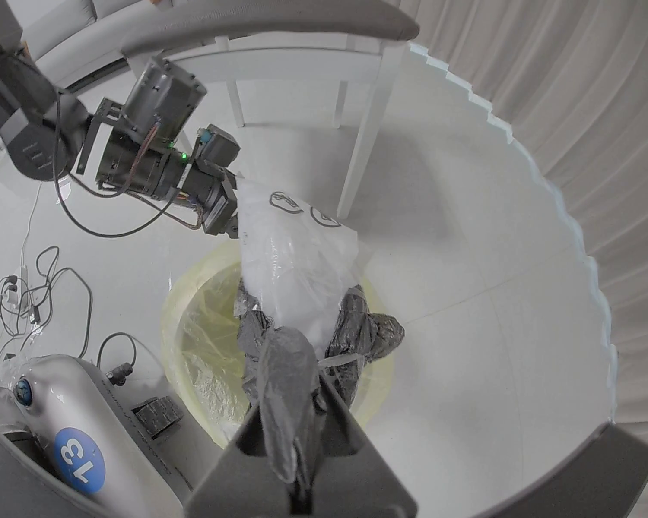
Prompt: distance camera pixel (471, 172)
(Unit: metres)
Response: That's 0.710 m.

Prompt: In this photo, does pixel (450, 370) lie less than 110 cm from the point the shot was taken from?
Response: Yes.

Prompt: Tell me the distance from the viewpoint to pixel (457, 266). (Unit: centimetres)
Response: 56.2 cm from the camera.

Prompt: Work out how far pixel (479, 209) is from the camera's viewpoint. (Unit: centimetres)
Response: Its depth is about 64.7 cm.

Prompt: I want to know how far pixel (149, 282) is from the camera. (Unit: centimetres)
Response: Roughly 45.6 cm from the viewpoint.

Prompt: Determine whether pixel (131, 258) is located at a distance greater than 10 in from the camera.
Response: Yes.

